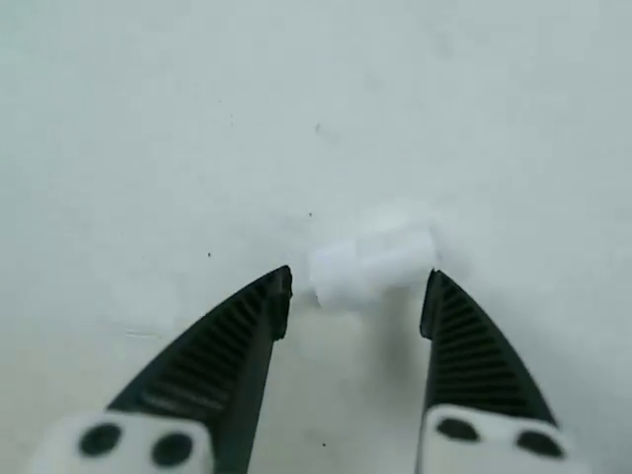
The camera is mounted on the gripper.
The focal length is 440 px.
Question: Quick one: depth of the spot at (177, 364)? (Unit: inches)
Answer: 3.7

Question: Ranking the spot at (586, 331) and the spot at (38, 327) by distance from the camera, which comes out farther?
Answer: spot at (38, 327)

Question: I'd like the distance from the camera to the spot at (458, 118). (Unit: inches)
Answer: 5.8

